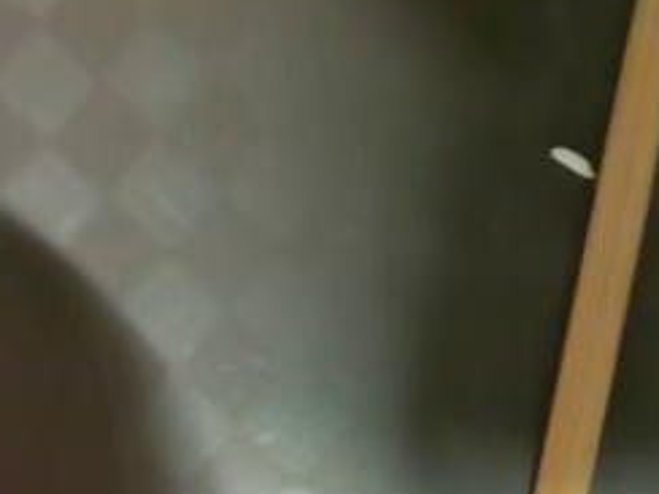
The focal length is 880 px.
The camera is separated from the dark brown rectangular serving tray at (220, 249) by 14 cm.
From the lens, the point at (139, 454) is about 14 cm away.
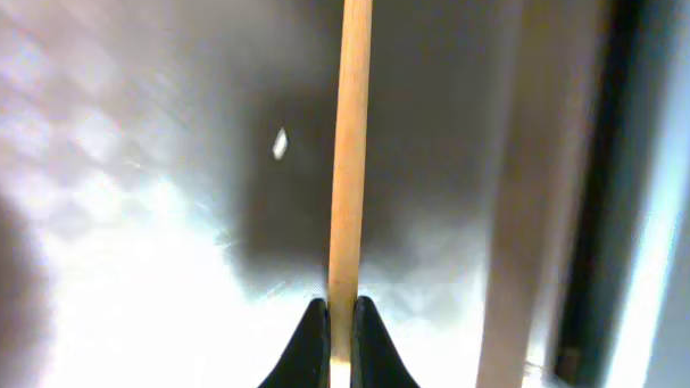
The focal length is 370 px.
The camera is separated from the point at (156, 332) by 12 cm.
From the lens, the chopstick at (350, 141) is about 11 cm away.
